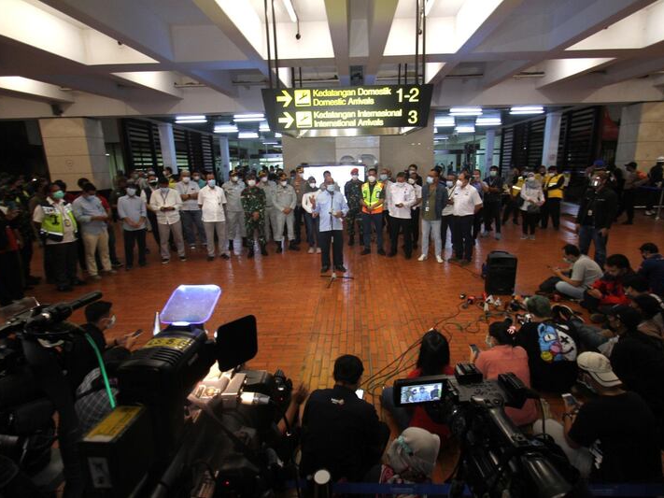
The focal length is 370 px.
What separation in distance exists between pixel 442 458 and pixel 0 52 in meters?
9.05

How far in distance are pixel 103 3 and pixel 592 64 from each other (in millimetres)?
9206

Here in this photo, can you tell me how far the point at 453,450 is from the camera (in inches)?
108

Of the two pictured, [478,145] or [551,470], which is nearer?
[551,470]

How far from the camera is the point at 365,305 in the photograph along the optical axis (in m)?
5.37

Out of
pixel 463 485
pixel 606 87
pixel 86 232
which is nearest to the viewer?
pixel 463 485

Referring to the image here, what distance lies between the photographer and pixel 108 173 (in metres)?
12.6

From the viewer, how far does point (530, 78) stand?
1069 centimetres

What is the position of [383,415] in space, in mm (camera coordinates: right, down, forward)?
(436, 1398, 3099)

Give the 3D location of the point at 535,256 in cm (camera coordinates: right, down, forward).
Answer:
(415, 15, 737)

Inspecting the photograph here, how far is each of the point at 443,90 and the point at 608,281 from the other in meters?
8.29

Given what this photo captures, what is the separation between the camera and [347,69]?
291 inches

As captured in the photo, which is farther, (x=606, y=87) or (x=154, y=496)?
(x=606, y=87)

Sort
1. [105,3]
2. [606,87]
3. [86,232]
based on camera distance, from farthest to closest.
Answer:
[606,87], [86,232], [105,3]

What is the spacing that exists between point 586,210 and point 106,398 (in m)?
7.23

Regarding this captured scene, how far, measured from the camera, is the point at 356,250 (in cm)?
848

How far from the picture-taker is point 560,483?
3.39 ft

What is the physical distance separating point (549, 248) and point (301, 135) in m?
6.04

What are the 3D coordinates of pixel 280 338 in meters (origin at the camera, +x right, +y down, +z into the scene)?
(-0.61, 1.08, 4.51)

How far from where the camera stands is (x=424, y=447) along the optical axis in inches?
78.8

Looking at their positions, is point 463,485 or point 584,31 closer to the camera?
point 463,485

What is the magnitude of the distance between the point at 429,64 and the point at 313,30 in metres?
3.04

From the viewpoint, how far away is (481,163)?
27.4 metres
